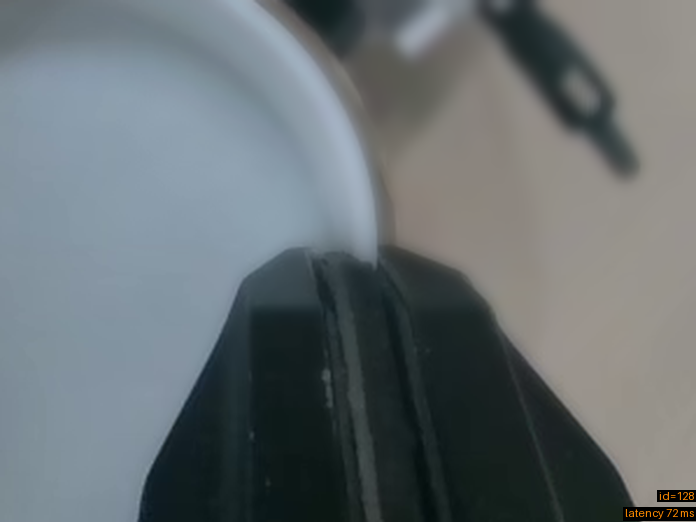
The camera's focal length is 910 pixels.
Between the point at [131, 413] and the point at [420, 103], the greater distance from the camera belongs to the point at [420, 103].
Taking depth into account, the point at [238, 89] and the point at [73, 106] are two centimetres apart.
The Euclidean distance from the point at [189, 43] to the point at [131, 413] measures four centimetres.
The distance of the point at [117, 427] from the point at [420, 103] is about eighteen centimetres.
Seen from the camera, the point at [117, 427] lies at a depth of ten centimetres.
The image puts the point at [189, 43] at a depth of ten centimetres.
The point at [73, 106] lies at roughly ten centimetres from the camera.
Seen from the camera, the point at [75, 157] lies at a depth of ten centimetres.
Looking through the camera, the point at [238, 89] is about ten centimetres away.
